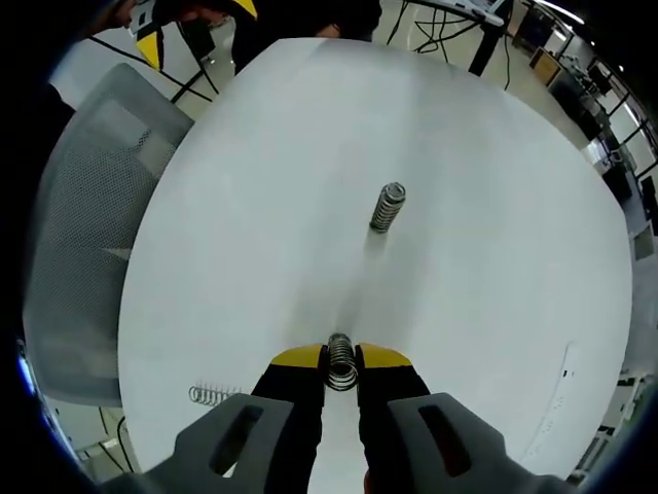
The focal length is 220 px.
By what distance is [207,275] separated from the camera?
165 millimetres

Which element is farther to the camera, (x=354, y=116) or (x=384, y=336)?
(x=354, y=116)

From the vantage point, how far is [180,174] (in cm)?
19.1

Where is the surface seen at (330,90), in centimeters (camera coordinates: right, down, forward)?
(-0.9, -20.1, 21.7)

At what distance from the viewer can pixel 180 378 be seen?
142 mm

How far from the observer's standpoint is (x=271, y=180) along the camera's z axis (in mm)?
185

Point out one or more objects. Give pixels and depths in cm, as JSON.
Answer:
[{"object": "held spring", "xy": [341, 363], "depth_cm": 10.3}]

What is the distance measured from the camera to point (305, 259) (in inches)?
6.64

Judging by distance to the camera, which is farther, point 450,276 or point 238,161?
point 238,161

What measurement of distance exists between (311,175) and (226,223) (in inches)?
3.44

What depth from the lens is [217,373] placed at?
14.6 centimetres

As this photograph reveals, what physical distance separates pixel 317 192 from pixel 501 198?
19.7 cm

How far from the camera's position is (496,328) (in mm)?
154

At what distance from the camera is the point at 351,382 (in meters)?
0.10

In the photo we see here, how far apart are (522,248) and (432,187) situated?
0.12 m

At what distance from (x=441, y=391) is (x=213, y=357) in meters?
0.20

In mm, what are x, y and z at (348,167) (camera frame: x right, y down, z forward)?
(10, -77, 188)
